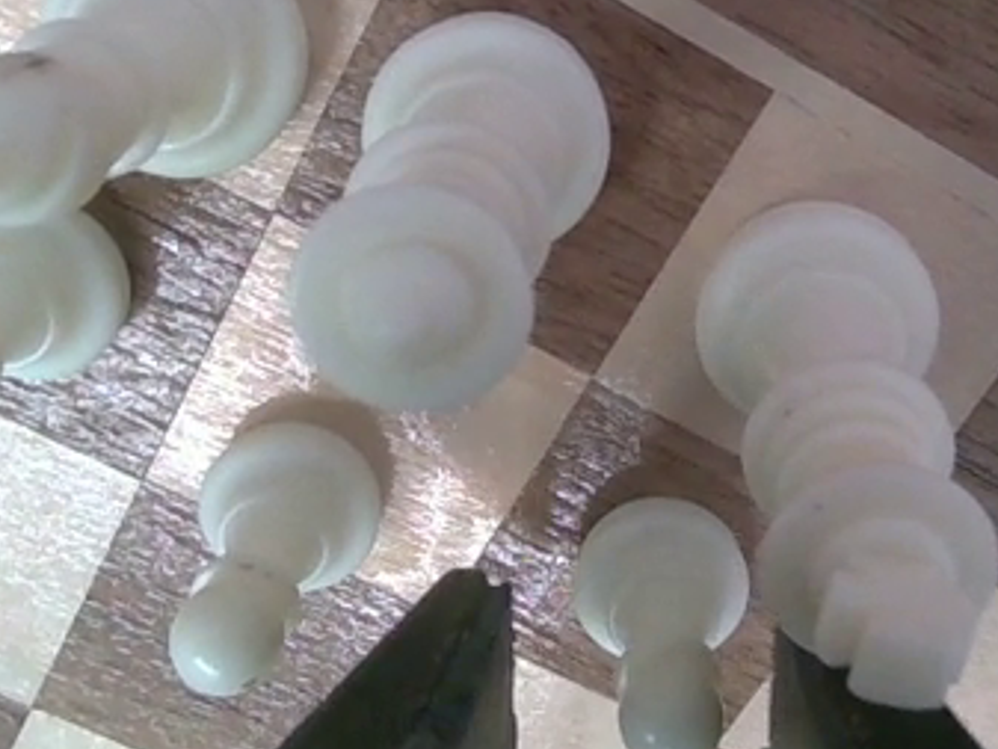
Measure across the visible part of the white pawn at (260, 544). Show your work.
True size ≈ 2.3 cm
Opposite edges: (168, 654), (348, 441)
Size in pixels = sqrt((348 - 168)^2 + (654 - 441)^2) = 279 px
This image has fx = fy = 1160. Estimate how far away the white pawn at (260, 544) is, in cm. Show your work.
Depth = focal length * true size / size in pixels = 1160 * 2.3 / 279 = 9.6 cm
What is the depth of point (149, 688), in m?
0.114
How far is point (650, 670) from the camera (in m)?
0.092
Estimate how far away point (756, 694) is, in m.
0.114
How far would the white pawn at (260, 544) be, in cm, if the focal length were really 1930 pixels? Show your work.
Depth = focal length * true size / size in pixels = 1930 * 2.3 / 279 = 15.9 cm
